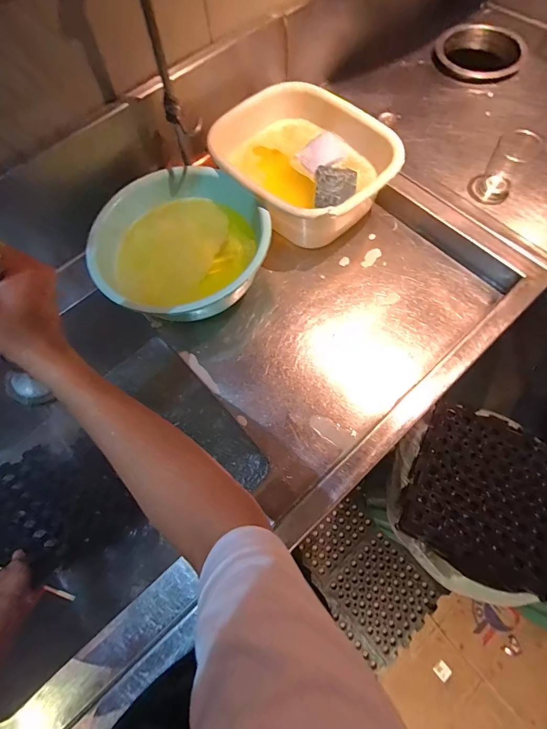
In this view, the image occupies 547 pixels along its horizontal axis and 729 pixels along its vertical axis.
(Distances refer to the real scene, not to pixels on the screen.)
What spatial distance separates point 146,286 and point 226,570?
52.7 centimetres

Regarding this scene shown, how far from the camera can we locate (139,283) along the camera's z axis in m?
0.63

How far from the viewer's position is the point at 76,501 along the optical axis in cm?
73.3

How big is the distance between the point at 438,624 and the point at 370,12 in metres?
1.74

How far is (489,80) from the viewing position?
829 millimetres

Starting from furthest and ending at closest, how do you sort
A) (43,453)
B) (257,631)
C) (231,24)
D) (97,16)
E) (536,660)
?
(536,660)
(43,453)
(231,24)
(97,16)
(257,631)

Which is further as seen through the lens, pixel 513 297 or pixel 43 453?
pixel 43 453

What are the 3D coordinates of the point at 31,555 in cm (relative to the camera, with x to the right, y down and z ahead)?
(-43.8, 34.6, 61.9)

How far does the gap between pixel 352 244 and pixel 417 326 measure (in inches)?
8.61

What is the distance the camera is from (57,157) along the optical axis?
1.996 ft

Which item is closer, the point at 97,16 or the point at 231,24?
the point at 97,16

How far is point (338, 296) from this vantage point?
0.67m

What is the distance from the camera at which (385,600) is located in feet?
3.80

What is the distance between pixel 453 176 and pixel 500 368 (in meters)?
0.98

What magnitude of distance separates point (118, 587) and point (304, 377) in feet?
2.10

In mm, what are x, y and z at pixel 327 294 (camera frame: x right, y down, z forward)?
(106, -137, 670)

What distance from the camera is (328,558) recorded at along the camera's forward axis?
4.003 ft

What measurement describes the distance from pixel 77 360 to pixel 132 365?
2.023 feet

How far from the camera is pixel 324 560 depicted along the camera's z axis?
3.997ft

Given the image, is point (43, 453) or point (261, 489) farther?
point (43, 453)

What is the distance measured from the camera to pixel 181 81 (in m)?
0.73

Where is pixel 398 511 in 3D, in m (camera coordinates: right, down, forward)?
(0.272, 0.320, 0.744)

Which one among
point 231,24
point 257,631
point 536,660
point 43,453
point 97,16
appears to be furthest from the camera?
point 536,660
